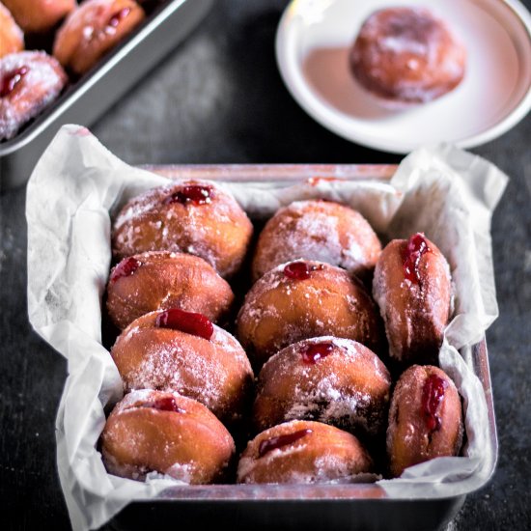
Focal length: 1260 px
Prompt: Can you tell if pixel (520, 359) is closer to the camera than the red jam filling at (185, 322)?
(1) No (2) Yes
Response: (1) No

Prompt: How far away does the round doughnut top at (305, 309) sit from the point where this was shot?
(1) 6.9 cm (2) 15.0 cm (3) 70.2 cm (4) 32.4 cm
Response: (3) 70.2 cm

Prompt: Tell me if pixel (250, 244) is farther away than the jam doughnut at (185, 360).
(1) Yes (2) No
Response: (1) Yes

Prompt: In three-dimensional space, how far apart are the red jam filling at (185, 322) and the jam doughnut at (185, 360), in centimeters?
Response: 2.3 cm

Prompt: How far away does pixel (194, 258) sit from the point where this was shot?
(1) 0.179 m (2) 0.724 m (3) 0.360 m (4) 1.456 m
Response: (2) 0.724 m

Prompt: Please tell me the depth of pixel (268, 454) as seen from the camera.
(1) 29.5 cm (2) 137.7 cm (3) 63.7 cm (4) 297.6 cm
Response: (3) 63.7 cm

